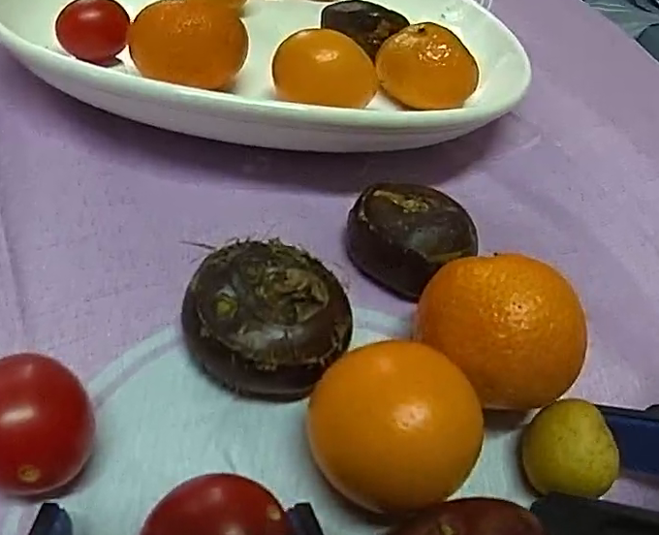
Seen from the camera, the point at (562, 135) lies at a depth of 281 millimetres.
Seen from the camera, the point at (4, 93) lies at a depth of 205 millimetres.
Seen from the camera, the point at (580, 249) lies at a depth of 221 millimetres.
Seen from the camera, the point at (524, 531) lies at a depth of 101 millimetres.
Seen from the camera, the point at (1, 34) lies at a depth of 181 millimetres.
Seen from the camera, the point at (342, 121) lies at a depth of 178 millimetres.
